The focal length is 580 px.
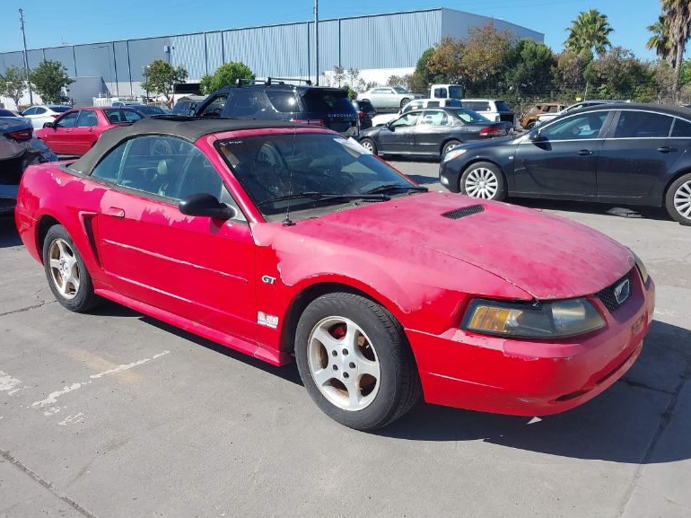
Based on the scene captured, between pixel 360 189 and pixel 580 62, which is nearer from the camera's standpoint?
pixel 360 189

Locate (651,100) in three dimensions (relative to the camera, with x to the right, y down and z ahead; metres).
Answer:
(18.83, -9.76, 35.56)

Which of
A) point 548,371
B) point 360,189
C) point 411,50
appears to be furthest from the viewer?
point 411,50

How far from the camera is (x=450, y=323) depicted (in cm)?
261

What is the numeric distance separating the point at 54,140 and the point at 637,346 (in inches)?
602

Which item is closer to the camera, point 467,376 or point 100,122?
point 467,376

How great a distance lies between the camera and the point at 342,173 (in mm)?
3950

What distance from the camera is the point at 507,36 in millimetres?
45664

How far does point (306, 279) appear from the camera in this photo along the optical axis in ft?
9.83

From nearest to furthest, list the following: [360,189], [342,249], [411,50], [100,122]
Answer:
[342,249] → [360,189] → [100,122] → [411,50]

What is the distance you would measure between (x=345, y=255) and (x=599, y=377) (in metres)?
1.31

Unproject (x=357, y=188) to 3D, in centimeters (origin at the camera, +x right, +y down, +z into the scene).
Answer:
(8, -47, 385)

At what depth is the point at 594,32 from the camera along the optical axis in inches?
1896

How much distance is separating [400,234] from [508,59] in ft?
153

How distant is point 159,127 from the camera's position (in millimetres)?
4053

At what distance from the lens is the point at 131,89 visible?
7806 centimetres

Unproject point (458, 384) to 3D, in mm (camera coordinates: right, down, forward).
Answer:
(510, 568, 2646)

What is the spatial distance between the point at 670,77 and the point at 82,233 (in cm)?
4138

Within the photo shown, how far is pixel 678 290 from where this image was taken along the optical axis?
5.16m

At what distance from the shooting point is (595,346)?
2592 mm

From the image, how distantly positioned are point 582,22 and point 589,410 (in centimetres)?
5343

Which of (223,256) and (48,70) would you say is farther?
(48,70)

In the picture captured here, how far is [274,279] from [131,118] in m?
13.5
